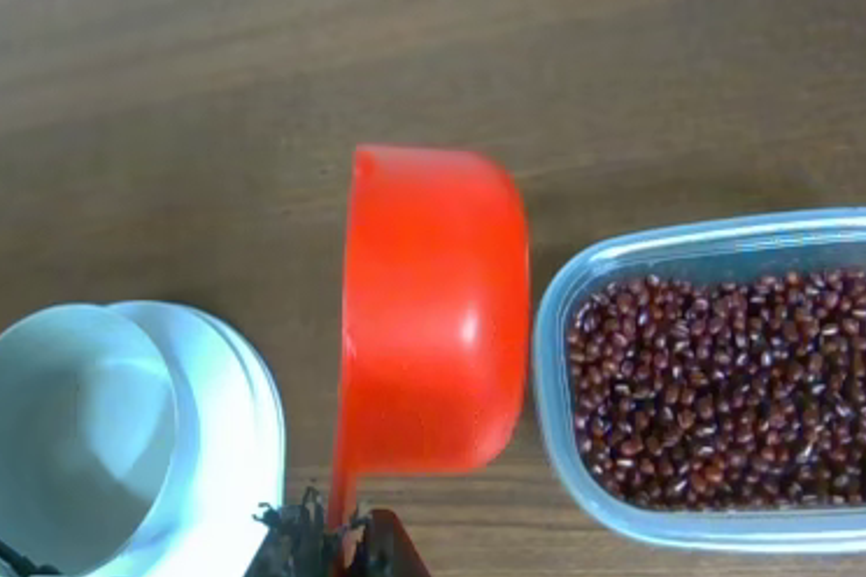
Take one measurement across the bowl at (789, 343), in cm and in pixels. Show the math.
Physical span ≈ 11.9 cm
Opposite edges: (777, 216), (810, 549)
Apparent span = √((810 − 777)² + (549 − 216)²) = 335 px
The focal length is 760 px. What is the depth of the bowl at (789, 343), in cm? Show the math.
Depth = focal length × physical span / apparent span = 760 × 11.9 / 335 = 27.0 cm
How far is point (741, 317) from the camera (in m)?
0.304
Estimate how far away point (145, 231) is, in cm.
45.4
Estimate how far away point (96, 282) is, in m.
0.451
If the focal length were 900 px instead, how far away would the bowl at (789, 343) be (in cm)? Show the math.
Depth = focal length × physical span / apparent span = 900 × 11.9 / 335 = 32.0 cm
